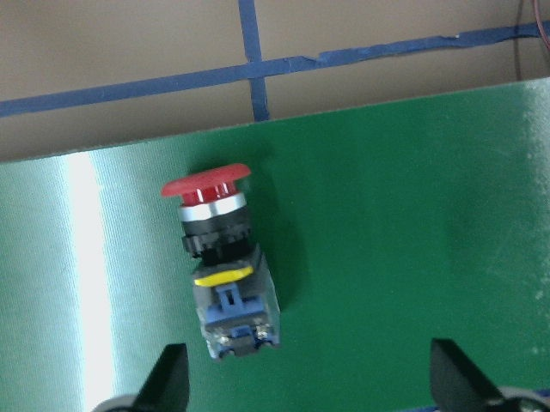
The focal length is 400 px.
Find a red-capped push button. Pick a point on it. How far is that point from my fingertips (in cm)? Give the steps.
Where the fingertips would meet: pixel (306, 350), depth: about 16.0 cm
Red-capped push button: pixel (218, 266), depth: about 17.1 cm
Ahead = object depth - fingertip depth = 17.1 - 16.0 = 1.1 cm
Right of the fingertips: about -3.7 cm
Down from the fingertips: about -3.2 cm
Distance = sqrt(ahead^2 + right^2 + down^2) = sqrt(1.1^2 + (-3.7)^2 + (-3.2)^2) = 5.0 cm
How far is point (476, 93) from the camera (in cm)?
18.9
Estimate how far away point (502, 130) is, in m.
0.19
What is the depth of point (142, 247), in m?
0.20
